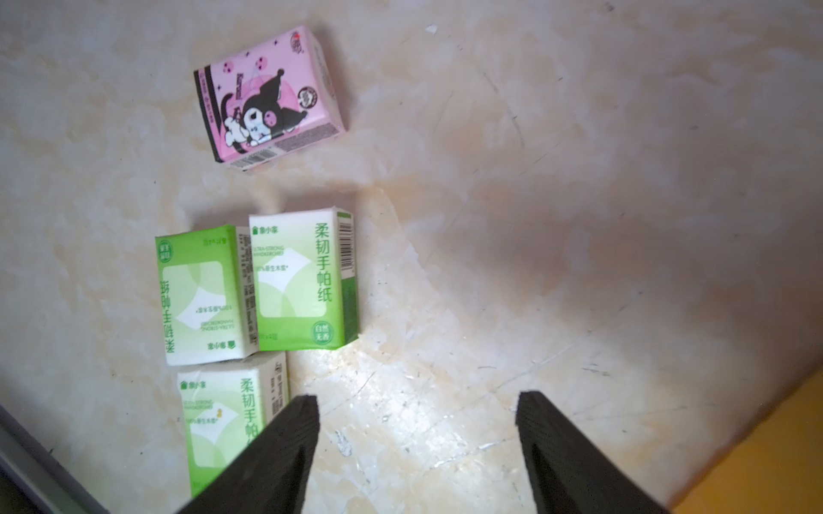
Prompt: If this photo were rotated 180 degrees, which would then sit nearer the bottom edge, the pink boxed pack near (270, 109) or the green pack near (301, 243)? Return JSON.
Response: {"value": "the pink boxed pack"}

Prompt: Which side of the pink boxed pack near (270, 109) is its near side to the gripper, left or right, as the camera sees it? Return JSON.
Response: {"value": "right"}

